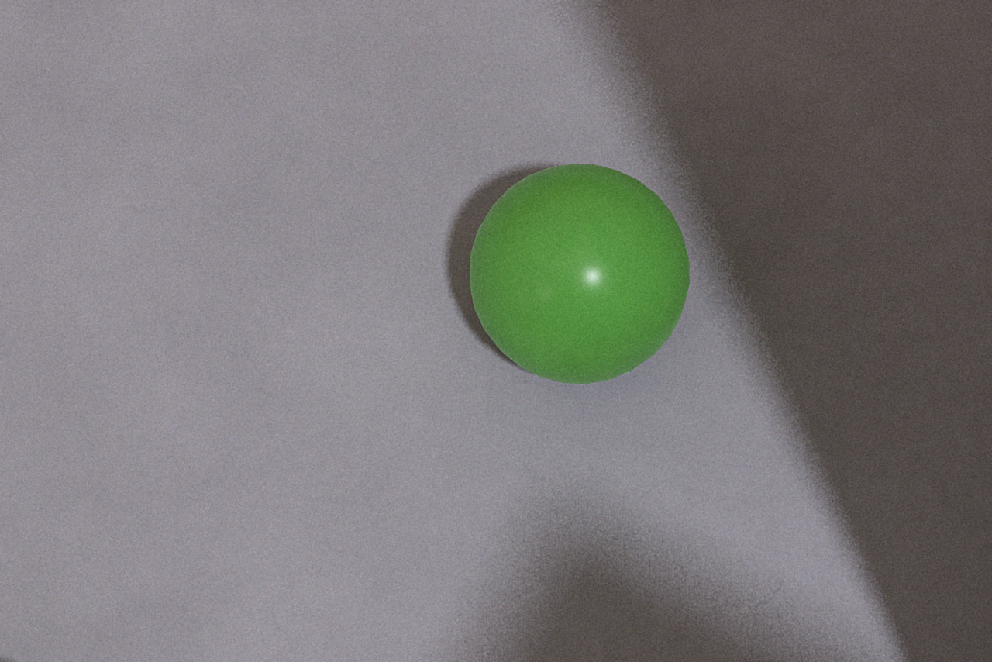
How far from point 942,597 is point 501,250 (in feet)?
0.335

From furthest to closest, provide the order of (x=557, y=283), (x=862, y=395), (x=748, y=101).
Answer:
(x=748, y=101) → (x=862, y=395) → (x=557, y=283)

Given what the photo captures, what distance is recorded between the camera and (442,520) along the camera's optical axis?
0.318 m

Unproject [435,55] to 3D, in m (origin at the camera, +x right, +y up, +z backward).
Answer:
(-0.012, 0.056, -0.352)

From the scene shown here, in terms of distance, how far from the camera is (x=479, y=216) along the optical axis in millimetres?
340

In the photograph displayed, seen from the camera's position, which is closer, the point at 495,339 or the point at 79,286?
the point at 495,339

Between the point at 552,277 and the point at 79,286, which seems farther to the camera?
the point at 79,286

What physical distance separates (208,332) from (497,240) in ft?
0.211

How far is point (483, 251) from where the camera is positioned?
30.5 cm

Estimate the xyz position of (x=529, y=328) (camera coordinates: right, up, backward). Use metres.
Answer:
(0.006, 0.000, -0.299)

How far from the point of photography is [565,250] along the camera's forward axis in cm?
29.4

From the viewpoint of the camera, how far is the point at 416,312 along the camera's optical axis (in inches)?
13.09

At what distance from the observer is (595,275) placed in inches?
11.58

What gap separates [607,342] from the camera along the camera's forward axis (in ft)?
0.981

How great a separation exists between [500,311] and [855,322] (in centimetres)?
7.5

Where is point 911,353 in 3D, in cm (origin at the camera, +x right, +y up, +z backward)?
(7.9, -0.4, -33.0)

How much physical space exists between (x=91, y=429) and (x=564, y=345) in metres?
0.092

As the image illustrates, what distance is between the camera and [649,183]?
1.123ft

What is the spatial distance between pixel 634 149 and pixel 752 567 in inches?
3.41

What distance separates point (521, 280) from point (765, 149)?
0.243 ft

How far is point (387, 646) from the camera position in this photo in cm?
31.0

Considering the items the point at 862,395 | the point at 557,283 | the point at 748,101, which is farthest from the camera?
the point at 748,101

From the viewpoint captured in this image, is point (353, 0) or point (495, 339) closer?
point (495, 339)
